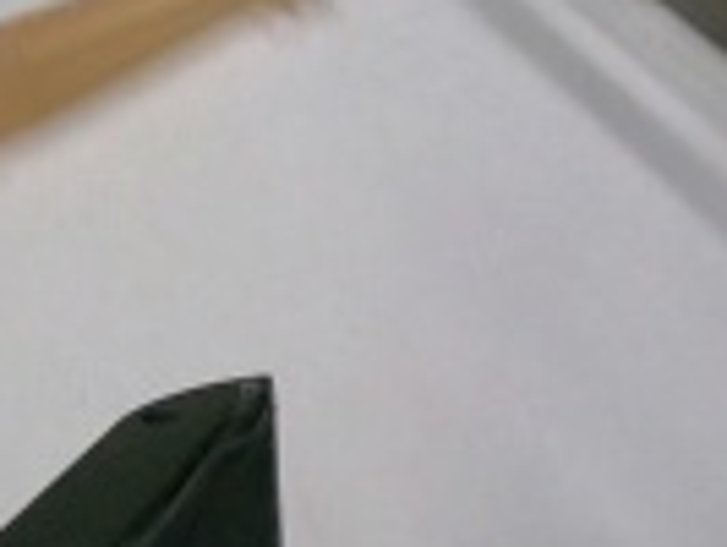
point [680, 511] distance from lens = 17 centimeters
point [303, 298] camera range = 21 centimeters
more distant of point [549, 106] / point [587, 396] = Point [549, 106]
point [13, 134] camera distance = 25 centimeters
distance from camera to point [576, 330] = 20 centimeters
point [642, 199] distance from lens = 21 centimeters
